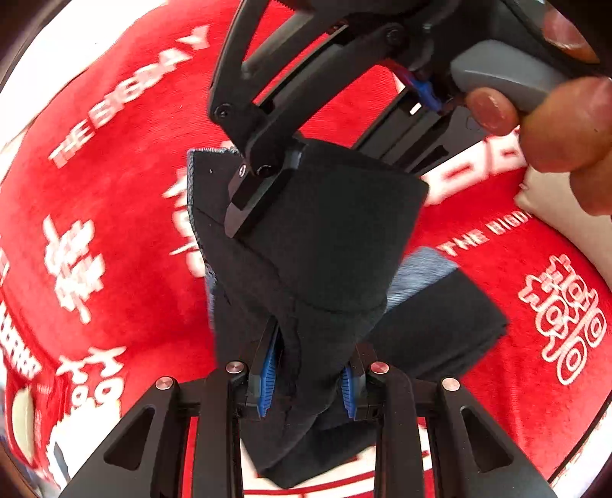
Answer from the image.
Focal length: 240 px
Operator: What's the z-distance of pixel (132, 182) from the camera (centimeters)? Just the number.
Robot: 24.7
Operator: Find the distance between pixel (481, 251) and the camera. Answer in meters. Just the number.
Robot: 0.289
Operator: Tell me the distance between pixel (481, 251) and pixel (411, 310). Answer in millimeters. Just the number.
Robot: 159
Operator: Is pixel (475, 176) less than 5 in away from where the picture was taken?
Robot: nope
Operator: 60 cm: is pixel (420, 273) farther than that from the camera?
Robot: nope
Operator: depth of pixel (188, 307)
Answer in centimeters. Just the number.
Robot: 33.5
